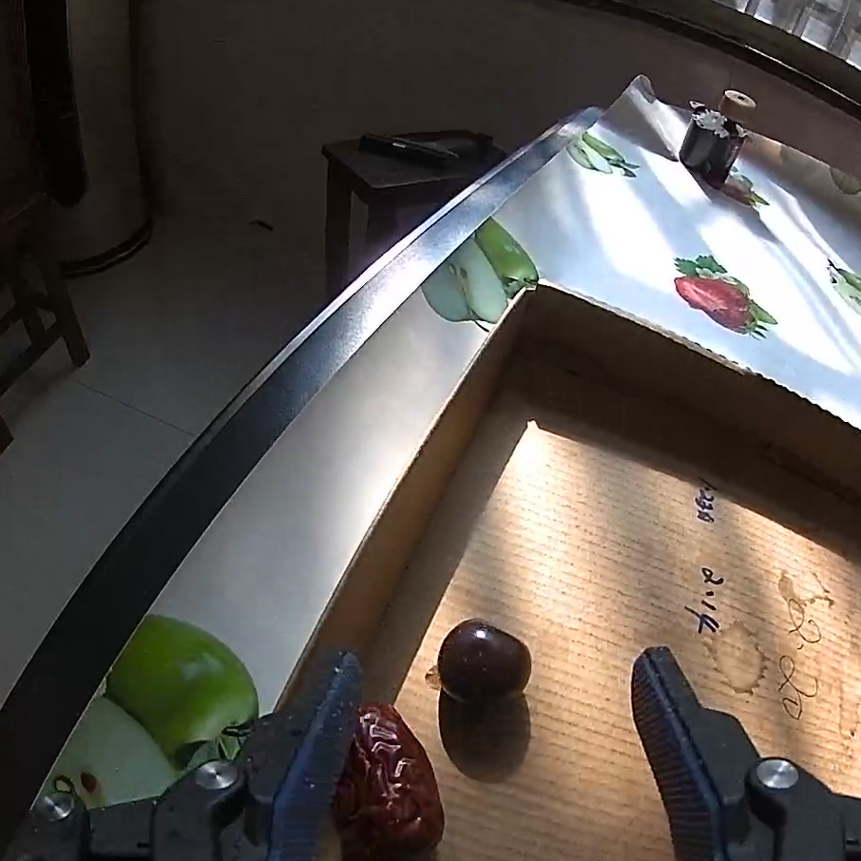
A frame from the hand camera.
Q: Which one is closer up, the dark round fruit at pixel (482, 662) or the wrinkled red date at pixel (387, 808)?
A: wrinkled red date
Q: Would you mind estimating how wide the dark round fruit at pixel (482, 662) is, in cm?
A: 2.6
